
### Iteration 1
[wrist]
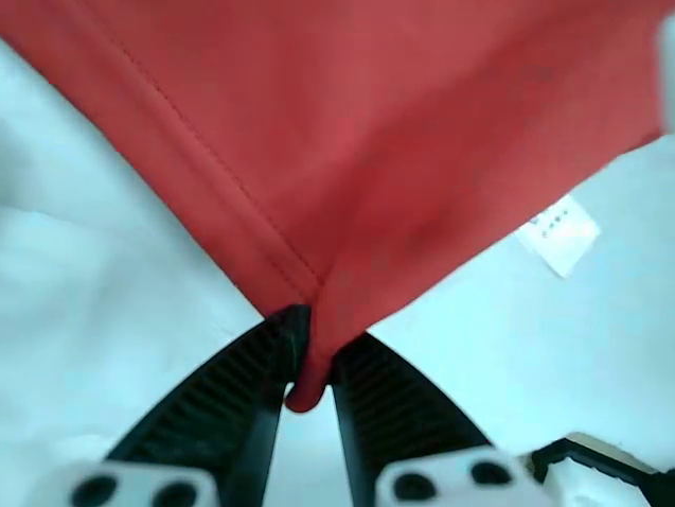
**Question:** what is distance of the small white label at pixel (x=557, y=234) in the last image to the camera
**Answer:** Depth: 166 millimetres.

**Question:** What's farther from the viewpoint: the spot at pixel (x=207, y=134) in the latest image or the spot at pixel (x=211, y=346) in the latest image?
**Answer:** The farther one is the spot at pixel (x=211, y=346) in the latest image.


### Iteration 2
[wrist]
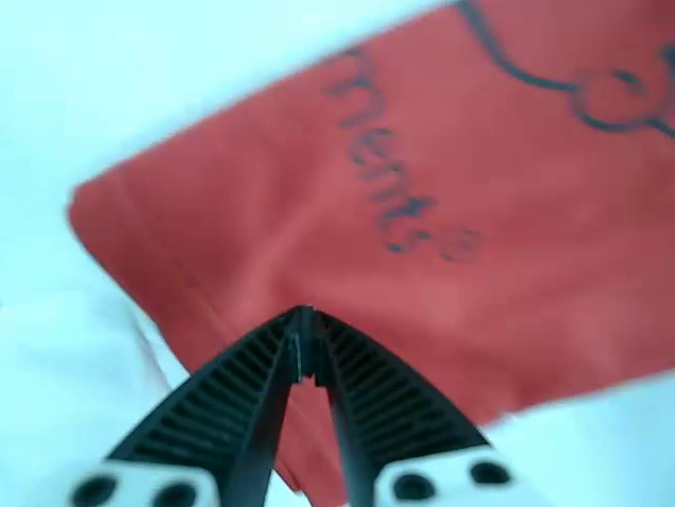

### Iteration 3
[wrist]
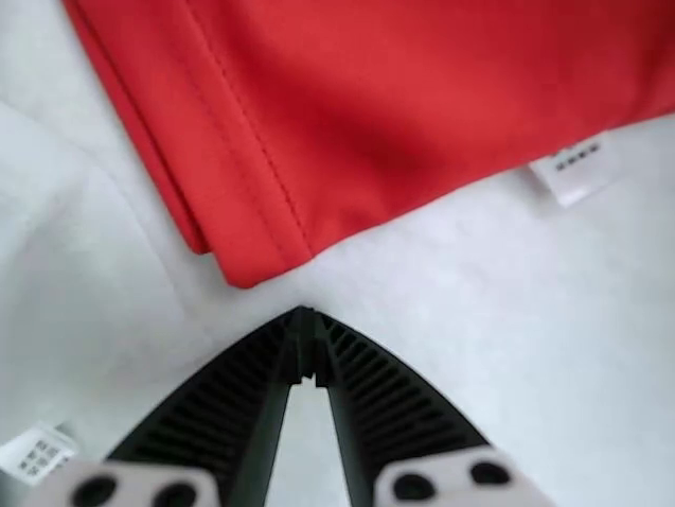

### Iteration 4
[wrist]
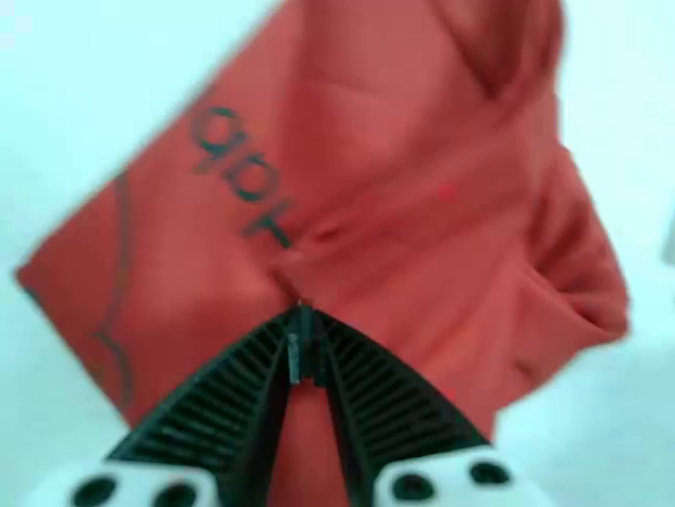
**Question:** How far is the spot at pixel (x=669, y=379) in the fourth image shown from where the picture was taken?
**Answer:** I'd estimate 179 millimetres.

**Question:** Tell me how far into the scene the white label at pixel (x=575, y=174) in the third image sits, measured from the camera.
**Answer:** Depth: 110 millimetres.


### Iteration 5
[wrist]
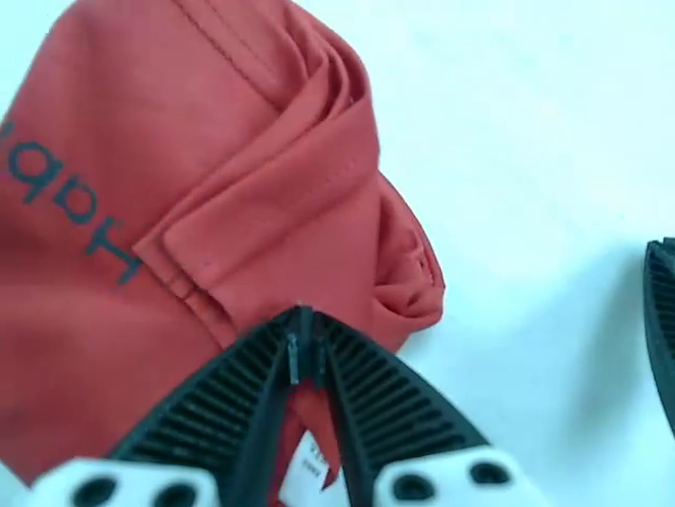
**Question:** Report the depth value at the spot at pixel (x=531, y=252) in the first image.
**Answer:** It's 169 millimetres away.

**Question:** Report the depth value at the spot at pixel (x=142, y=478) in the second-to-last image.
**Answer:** I'd say 74 millimetres.

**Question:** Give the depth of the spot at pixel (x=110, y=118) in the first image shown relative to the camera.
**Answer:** Roughly 134 millimetres from the viewpoint.

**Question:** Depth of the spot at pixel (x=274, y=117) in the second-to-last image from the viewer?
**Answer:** About 153 millimetres from the camera.

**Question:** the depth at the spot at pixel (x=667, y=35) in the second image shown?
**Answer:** I'd say 145 millimetres.

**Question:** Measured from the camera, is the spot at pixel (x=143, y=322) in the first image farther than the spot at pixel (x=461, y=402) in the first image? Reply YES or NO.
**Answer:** NO

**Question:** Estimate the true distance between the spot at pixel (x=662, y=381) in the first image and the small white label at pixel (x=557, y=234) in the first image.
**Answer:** It's about 90 millimetres.

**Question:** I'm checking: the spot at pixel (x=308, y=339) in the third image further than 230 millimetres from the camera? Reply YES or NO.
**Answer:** NO

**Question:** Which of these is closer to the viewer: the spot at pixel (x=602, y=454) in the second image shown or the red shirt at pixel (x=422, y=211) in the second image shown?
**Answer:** the red shirt at pixel (x=422, y=211) in the second image shown

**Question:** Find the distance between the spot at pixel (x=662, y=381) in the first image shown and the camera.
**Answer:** Roughly 199 millimetres.

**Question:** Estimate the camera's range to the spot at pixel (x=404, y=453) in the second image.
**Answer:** About 83 millimetres.

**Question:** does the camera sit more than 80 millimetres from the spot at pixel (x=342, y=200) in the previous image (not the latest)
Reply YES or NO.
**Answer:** YES

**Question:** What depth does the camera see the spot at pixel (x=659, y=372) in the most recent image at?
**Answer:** Roughly 144 millimetres from the viewpoint.

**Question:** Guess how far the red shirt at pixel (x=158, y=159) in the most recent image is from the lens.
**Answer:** About 142 millimetres.

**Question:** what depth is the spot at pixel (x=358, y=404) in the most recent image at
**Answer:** Looks like 94 millimetres.

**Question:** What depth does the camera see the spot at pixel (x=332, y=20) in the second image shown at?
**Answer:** 142 millimetres.

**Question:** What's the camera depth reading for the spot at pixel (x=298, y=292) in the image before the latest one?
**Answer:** 151 millimetres, roughly.

